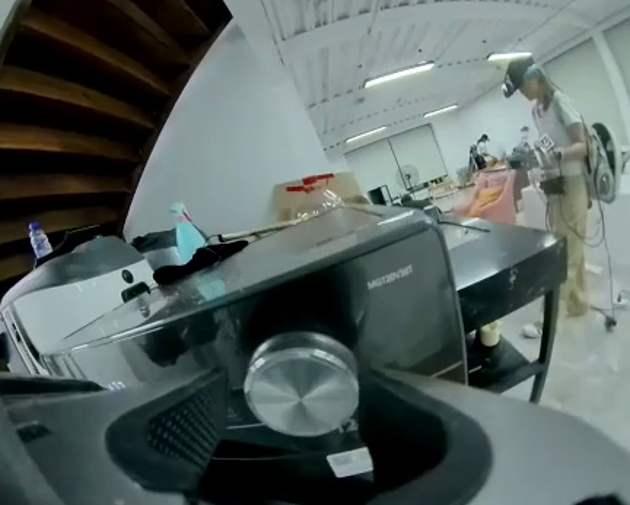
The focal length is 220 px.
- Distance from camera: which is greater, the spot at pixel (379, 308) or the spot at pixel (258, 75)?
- The spot at pixel (258, 75).
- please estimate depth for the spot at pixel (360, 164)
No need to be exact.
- 6631 mm.
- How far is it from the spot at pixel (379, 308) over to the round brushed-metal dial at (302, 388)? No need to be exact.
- 60 mm.
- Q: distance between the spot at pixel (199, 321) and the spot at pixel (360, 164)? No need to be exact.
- 7243 mm.
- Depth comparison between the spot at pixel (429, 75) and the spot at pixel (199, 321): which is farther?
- The spot at pixel (429, 75).
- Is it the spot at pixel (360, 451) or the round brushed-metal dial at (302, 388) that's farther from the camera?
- The spot at pixel (360, 451).
